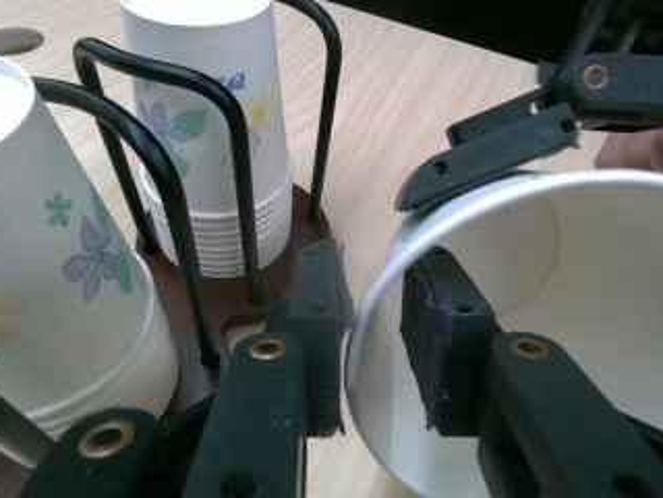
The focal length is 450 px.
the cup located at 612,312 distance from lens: 4.7in
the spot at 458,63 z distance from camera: 17.0in
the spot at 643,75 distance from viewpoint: 3.8in
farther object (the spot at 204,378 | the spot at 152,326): the spot at 204,378
